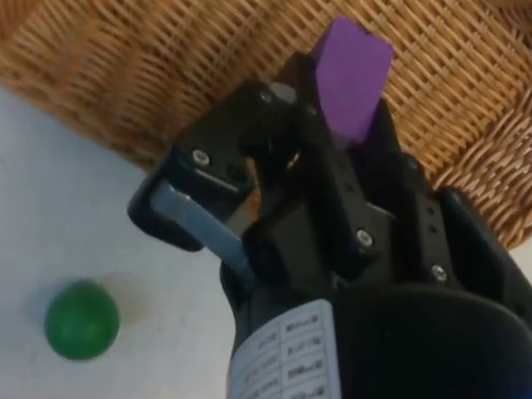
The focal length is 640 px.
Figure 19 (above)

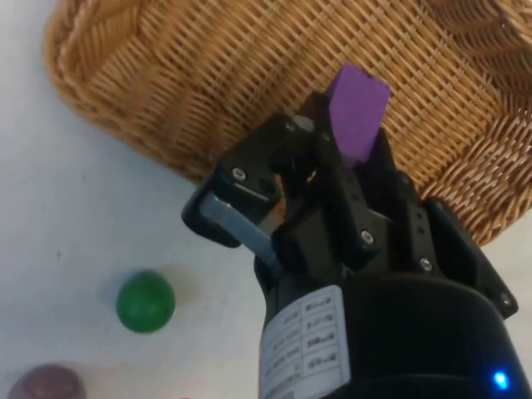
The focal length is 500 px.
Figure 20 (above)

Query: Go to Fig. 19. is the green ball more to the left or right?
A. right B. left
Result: B
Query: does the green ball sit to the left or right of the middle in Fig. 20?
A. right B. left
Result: B
